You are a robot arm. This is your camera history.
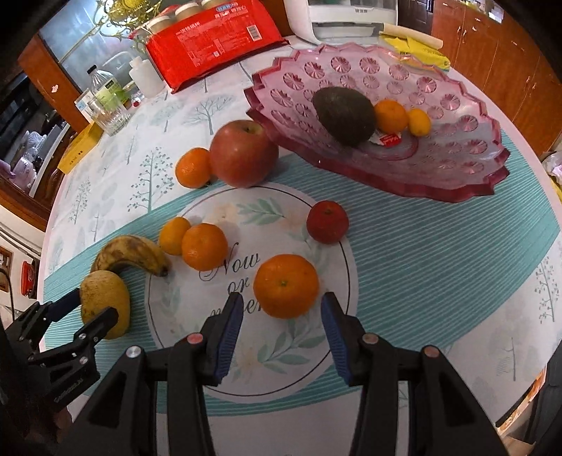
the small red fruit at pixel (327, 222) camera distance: 15.4 centimetres
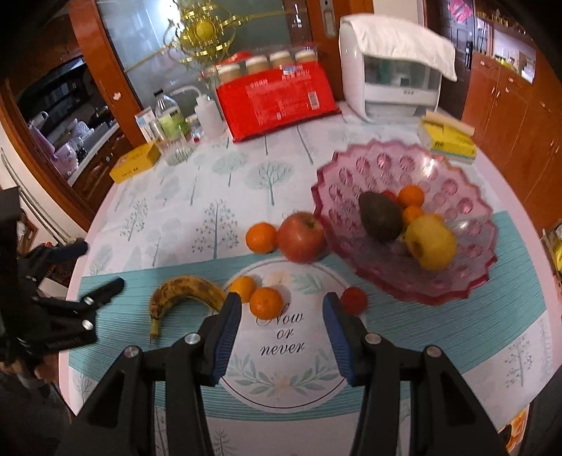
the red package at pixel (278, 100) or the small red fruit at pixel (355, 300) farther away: The red package
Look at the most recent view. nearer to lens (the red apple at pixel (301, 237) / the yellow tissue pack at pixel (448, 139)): The red apple
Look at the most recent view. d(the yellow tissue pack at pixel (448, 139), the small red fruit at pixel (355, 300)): 41.3 centimetres
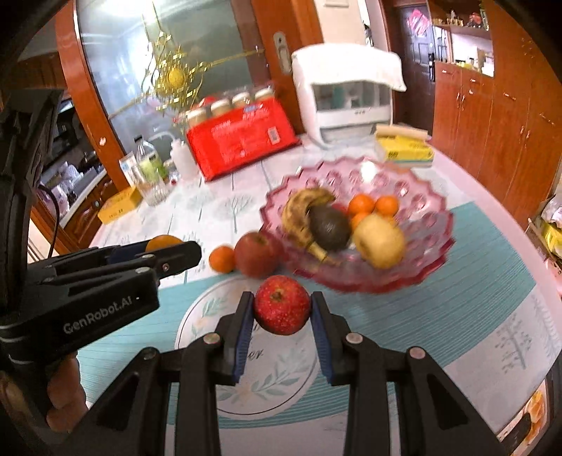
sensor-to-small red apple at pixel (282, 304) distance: 10.3 centimetres
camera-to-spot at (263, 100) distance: 49.7 centimetres
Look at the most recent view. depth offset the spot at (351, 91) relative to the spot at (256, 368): 22.0 centimetres
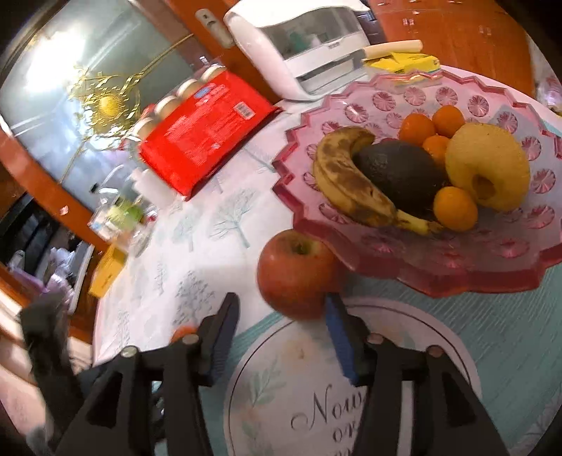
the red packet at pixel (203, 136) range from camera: 36.8 centimetres
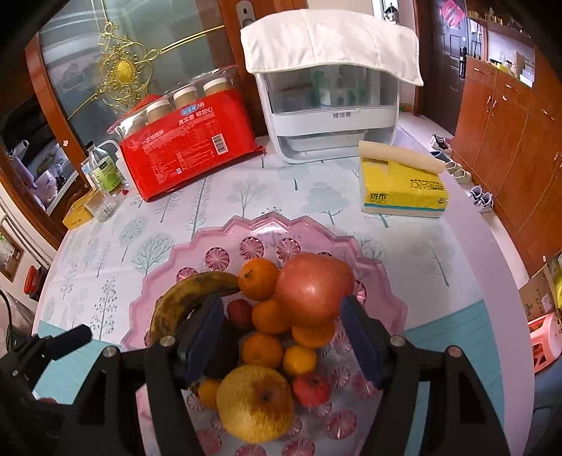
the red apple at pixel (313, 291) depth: 15.9 centimetres
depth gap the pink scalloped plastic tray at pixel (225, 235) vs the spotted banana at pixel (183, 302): 4.3 centimetres
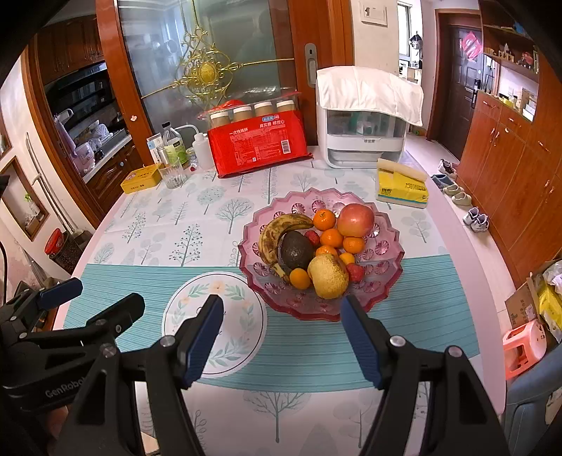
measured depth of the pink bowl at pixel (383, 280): 30.1 centimetres
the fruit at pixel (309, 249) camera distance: 36.4 centimetres
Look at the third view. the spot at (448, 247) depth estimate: 19.6 centimetres
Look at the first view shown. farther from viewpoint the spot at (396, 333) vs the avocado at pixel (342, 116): The avocado at pixel (342, 116)
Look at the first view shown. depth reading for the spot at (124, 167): 27.9 centimetres
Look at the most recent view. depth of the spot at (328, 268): 30.1 centimetres
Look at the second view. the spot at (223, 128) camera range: 54.6 centimetres
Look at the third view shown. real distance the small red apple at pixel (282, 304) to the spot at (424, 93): 320.9 centimetres
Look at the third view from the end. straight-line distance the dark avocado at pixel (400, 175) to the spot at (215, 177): 36.4 centimetres
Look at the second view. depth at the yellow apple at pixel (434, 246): 19.4 centimetres
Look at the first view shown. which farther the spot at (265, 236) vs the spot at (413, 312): The spot at (265, 236)
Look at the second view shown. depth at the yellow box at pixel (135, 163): 51.2 centimetres
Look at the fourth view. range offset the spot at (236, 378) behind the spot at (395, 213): 3.8 centimetres
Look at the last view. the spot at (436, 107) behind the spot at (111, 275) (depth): 152.3 centimetres
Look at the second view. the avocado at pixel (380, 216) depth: 24.9 centimetres
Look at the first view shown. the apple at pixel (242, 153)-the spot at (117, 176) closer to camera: The apple at pixel (242, 153)
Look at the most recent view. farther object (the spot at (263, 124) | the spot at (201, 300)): The spot at (263, 124)
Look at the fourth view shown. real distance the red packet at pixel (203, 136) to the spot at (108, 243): 52.6 centimetres
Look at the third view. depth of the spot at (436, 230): 23.6 centimetres
